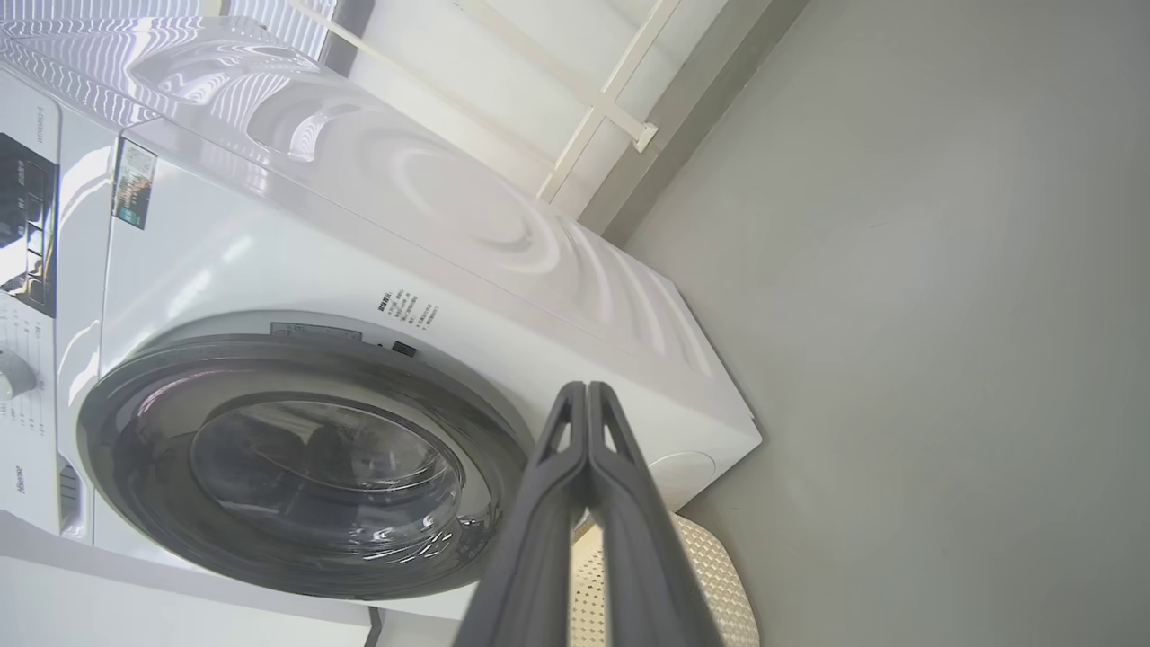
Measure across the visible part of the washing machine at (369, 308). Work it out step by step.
True span ≈ 73.6 cm
Edges: (324, 596), (400, 114)
Apparent span = √((400 − 324)² + (596 − 114)²) = 488 px
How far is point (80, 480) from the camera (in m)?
0.526
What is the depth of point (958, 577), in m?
0.374
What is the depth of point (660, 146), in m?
1.241
